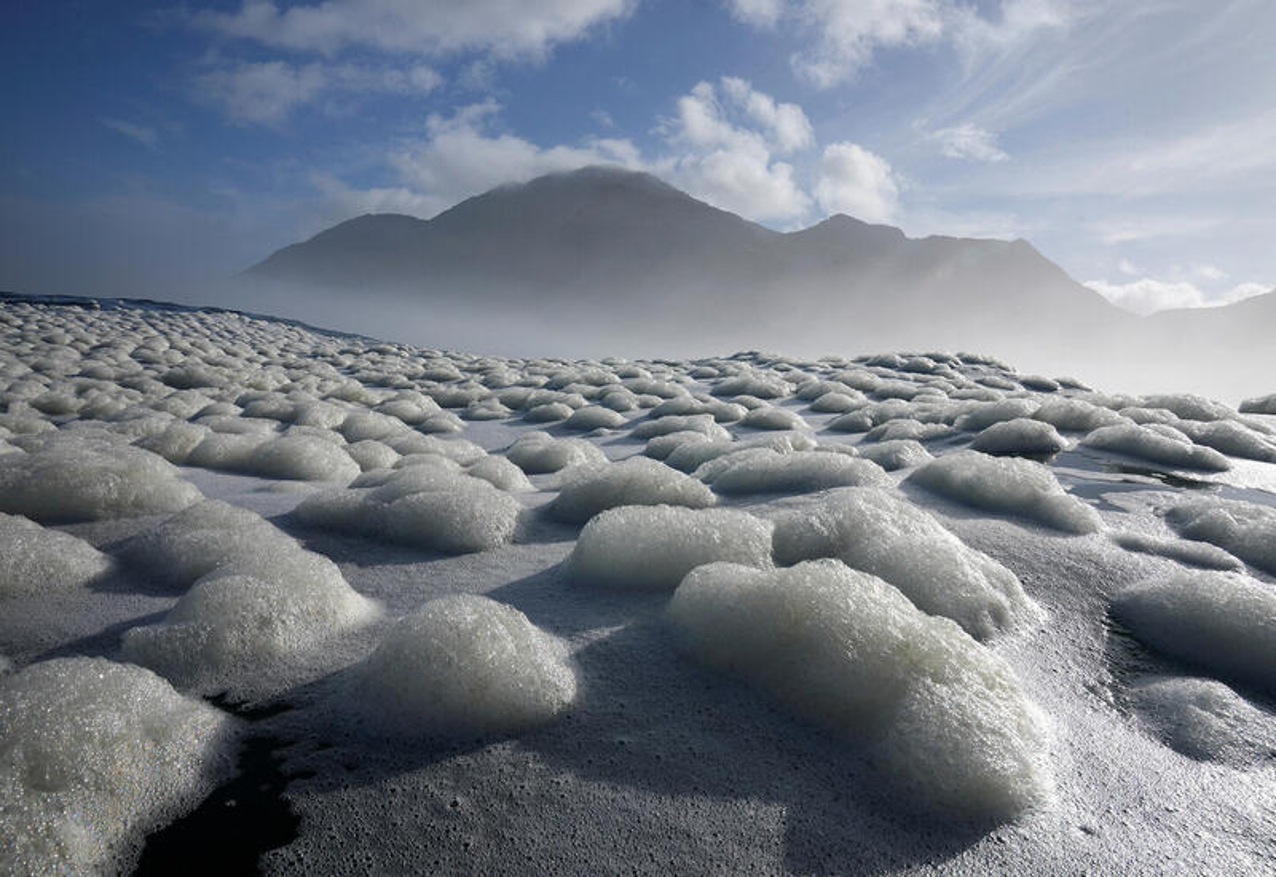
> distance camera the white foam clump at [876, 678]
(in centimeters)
Approximately 70.8 cm
